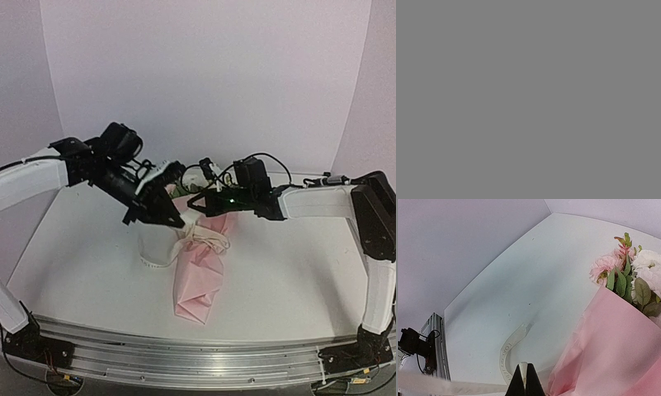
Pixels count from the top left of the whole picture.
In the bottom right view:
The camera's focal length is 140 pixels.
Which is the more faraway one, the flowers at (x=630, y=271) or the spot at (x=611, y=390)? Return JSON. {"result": "flowers at (x=630, y=271)"}
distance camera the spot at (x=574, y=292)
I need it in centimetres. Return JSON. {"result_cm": 29.6}
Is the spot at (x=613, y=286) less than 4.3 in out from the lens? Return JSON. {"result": false}
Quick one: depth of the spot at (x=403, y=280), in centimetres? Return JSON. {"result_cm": 43.3}
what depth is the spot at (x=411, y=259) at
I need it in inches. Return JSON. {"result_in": 16.4}
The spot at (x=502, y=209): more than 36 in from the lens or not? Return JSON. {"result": false}
